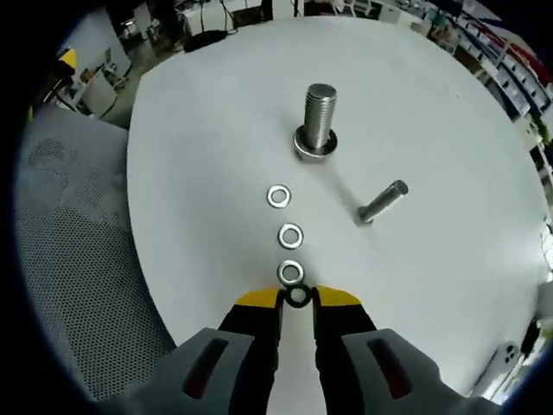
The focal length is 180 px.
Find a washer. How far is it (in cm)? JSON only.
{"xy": [289, 226], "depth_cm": 13.8}
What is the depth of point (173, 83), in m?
0.216
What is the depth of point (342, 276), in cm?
12.6
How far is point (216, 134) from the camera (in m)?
0.168
